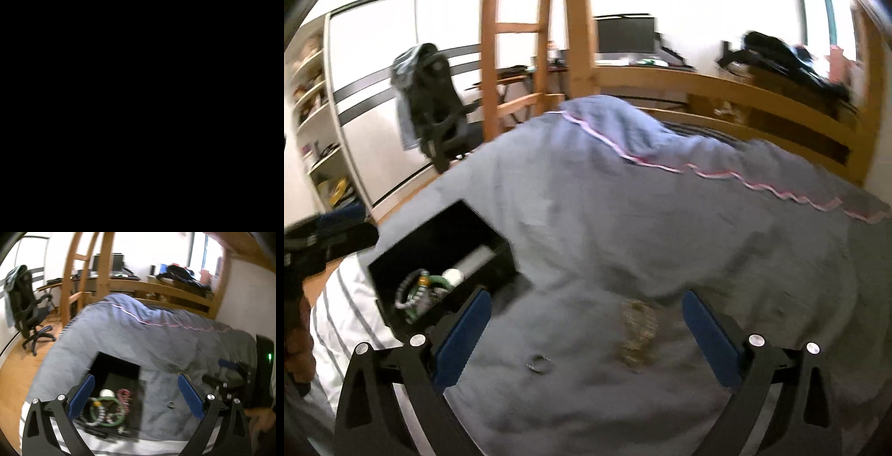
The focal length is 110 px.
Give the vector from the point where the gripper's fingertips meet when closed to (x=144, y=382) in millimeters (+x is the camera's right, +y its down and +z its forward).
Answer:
(21, 67, 166)

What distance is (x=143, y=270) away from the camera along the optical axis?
1588mm

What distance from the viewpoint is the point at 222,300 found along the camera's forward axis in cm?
78.5

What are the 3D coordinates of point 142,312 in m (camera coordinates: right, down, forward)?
(0.028, -0.187, 0.564)

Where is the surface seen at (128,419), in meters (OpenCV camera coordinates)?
(-0.019, 0.167, 0.205)

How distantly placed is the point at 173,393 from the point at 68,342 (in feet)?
1.141

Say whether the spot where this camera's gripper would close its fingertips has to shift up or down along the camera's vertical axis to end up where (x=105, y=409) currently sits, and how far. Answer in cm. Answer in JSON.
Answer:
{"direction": "down", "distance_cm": 11.0}

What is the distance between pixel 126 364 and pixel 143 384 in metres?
0.080

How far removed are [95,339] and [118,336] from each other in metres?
0.083

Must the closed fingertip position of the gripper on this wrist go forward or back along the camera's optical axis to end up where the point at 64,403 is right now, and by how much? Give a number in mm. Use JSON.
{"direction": "back", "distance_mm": 71}

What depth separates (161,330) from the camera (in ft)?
1.644

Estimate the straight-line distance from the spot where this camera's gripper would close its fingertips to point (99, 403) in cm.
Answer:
14.2

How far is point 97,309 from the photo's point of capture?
42.7 centimetres

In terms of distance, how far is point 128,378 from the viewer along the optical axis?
0.970 feet

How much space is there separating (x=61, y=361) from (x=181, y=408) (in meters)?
0.348

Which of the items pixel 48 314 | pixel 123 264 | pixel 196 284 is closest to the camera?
pixel 196 284

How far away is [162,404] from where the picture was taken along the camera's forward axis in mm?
244

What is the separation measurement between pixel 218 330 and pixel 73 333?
874mm

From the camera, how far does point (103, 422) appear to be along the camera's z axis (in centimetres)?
18.4

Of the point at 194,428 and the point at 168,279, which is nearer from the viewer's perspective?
the point at 194,428

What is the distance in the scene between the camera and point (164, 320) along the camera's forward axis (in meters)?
0.576

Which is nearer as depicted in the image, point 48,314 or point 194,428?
point 194,428

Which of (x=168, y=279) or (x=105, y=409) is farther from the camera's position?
(x=168, y=279)

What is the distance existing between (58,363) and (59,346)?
0.067 metres

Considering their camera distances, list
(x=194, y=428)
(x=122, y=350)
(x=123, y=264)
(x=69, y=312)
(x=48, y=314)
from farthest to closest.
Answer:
1. (x=123, y=264)
2. (x=48, y=314)
3. (x=69, y=312)
4. (x=122, y=350)
5. (x=194, y=428)

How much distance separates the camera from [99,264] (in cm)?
56.4

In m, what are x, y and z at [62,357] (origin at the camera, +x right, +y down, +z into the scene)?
(-0.205, 0.030, 0.241)
